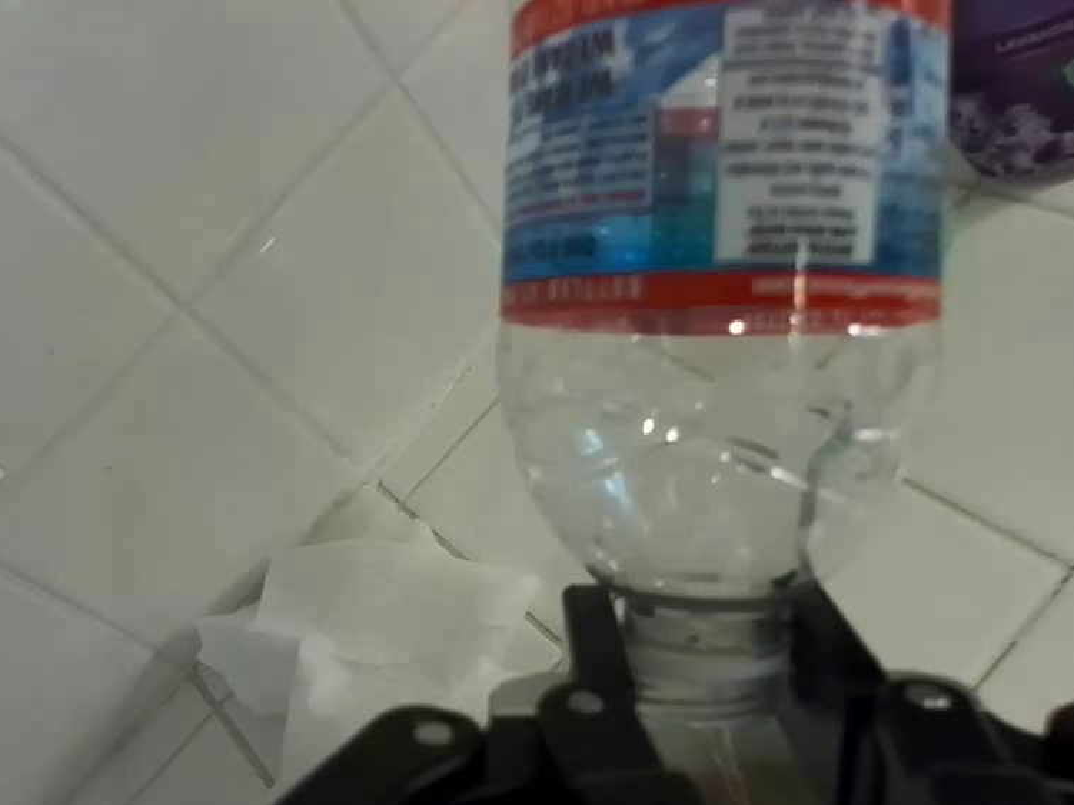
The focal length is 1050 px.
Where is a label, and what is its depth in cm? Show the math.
Position in the image: (725, 133)
Opposite edges: (508, 167), (937, 167)
Apparent size = 937 - 508 = 429 px
Real size ≈ 5.6 cm
Distance from the camera = focal length × real size / apparent size = 1050 × 5.6 / 429 = 13.7 cm
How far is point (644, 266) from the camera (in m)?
0.133
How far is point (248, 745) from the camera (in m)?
0.399
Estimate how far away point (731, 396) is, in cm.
13.7
